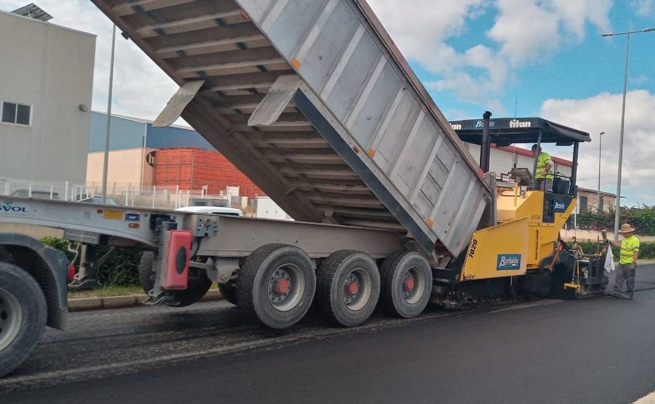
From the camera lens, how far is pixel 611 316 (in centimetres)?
925

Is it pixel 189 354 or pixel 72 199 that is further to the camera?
pixel 72 199

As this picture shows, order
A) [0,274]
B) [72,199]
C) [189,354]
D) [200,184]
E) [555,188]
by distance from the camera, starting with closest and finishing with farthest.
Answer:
[0,274] < [189,354] < [555,188] < [72,199] < [200,184]

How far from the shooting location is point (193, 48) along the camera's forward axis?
6.44 meters

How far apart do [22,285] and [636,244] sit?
432 inches

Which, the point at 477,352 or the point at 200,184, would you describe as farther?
the point at 200,184

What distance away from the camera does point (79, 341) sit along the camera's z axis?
20.0ft

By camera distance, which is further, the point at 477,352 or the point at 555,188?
the point at 555,188

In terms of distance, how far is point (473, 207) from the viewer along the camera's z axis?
29.0 ft

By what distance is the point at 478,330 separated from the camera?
25.2ft

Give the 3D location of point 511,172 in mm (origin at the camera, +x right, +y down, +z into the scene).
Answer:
(3220, -510, 10312)

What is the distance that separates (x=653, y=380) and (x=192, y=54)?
5795 mm

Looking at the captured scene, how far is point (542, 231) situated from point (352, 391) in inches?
249

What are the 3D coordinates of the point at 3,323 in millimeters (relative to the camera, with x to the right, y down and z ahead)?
(-2633, 989, 4793)

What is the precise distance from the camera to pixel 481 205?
29.3ft

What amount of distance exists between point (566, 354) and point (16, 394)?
541 cm

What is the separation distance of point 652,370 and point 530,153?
519 cm

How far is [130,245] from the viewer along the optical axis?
20.9ft

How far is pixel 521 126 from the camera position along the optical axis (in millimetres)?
9898

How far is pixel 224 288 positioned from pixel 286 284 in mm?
1341

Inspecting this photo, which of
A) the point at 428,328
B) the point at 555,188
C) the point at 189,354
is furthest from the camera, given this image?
the point at 555,188

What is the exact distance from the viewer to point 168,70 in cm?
706

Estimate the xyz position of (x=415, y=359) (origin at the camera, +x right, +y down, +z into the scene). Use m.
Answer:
(0.90, 1.61, 6.02)
